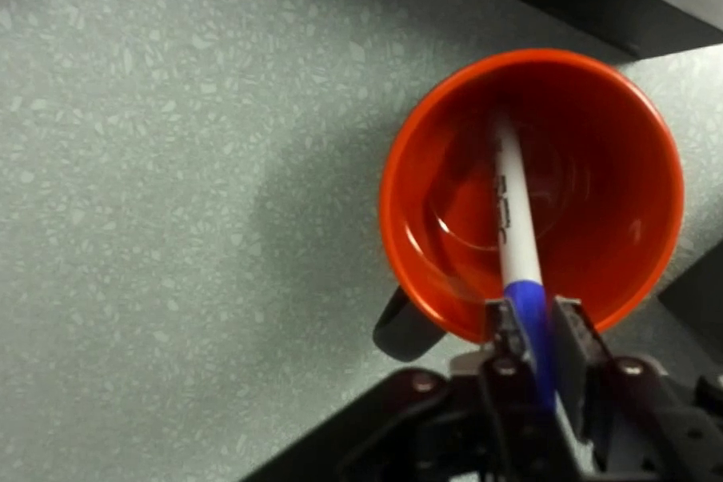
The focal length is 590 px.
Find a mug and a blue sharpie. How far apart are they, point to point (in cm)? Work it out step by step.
Mug: pixel (616, 194), depth ≈ 19.9 cm
Blue sharpie: pixel (517, 218), depth ≈ 18.7 cm
Gap in the image plane ≈ 3.6 cm
Depth gap = 19.9 - 18.7 = 1.2 cm
Total distance = √(gap in the image plane² + depth gap²) = √(3.6² + 1.2²) = 3.8 cm
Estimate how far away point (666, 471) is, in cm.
9.0
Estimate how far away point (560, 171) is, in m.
0.232
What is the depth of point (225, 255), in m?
0.267
